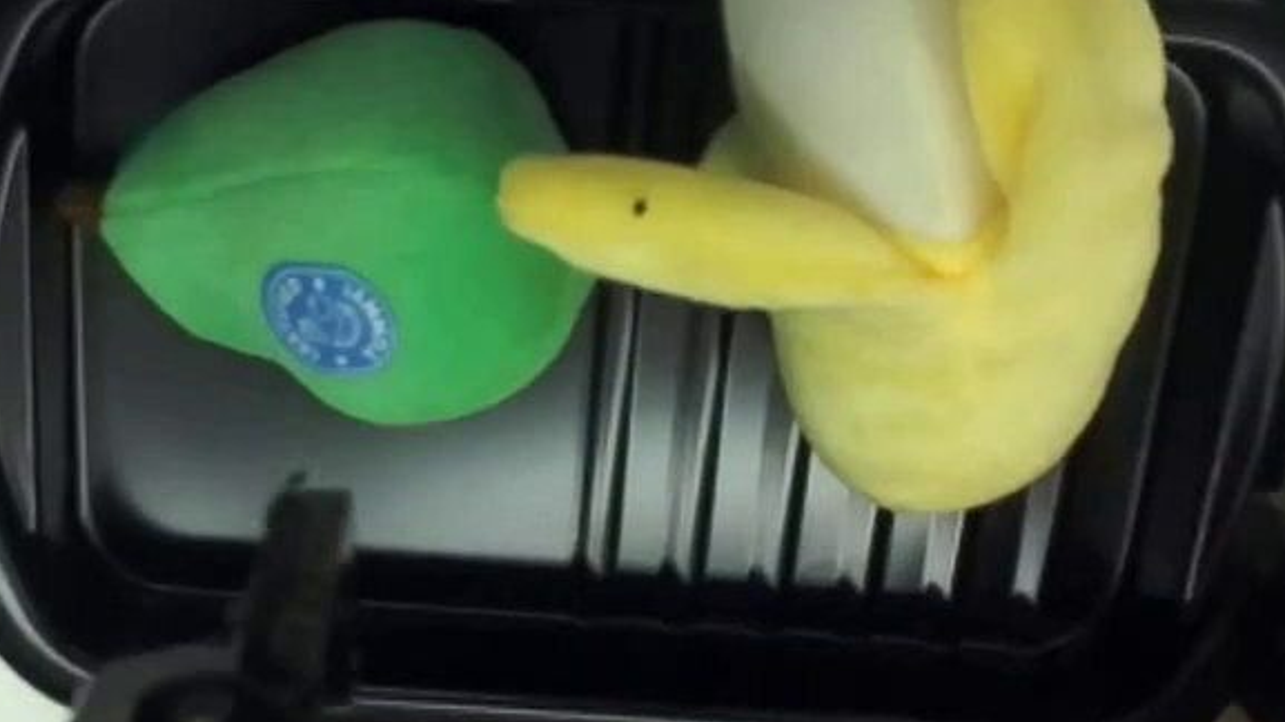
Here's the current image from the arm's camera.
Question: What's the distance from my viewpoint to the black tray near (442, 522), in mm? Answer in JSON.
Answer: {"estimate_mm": 325}

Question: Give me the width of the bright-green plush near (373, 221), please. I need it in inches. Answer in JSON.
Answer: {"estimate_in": 2.8}

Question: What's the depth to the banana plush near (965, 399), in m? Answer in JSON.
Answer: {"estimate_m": 0.241}

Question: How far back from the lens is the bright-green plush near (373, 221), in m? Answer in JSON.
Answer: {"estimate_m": 0.246}

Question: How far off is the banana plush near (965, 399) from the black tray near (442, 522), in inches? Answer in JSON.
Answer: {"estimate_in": 4.7}

